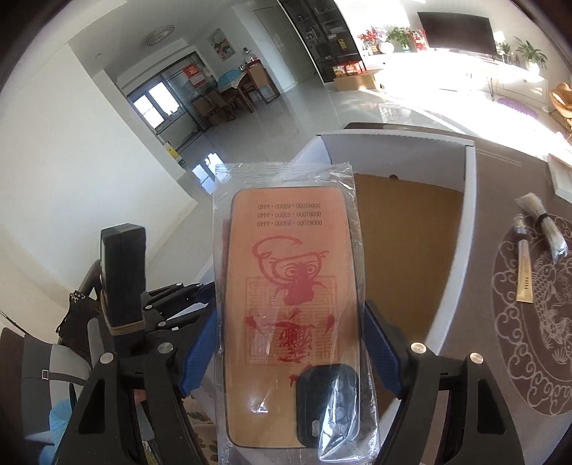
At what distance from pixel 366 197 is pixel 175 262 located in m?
2.065

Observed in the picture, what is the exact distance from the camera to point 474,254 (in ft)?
0.875

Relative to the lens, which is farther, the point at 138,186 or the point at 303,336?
the point at 138,186

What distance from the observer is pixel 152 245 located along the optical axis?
2226mm

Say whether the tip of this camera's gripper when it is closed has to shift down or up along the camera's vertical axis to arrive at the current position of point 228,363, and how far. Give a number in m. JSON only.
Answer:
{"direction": "down", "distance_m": 0.027}

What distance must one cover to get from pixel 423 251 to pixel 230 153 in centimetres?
306.2

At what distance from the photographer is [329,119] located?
2201mm

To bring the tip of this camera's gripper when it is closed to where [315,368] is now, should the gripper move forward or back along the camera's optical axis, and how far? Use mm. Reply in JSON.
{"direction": "back", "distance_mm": 29}

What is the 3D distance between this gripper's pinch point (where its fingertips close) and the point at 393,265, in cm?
25.7

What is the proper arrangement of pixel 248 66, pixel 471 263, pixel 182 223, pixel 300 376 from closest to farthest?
pixel 300 376 → pixel 471 263 → pixel 182 223 → pixel 248 66

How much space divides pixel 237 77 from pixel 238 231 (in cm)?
500.3

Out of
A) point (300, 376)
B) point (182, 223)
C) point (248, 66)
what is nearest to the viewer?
point (300, 376)

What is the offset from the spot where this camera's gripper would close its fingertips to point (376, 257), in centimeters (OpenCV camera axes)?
(14.5, -1.7, 21.8)

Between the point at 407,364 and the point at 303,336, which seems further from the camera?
the point at 303,336

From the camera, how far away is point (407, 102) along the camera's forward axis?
1.846 meters

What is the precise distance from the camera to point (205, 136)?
4.237m

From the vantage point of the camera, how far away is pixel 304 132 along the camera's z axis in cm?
223.6

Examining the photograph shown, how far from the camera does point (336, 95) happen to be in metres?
2.689

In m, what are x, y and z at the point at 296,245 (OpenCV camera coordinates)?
(0.004, 0.000, 0.129)

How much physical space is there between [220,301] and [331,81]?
162.13 inches

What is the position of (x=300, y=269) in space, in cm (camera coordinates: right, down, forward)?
(0.6, 1.3, 12.3)

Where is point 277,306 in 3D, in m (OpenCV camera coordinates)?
(-0.006, 0.032, 0.116)

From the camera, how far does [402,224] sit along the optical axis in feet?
1.174

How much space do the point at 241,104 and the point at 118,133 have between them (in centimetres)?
319.9

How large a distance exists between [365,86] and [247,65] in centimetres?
265.5

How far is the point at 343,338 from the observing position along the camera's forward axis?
10.8 cm

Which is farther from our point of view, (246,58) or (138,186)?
(246,58)
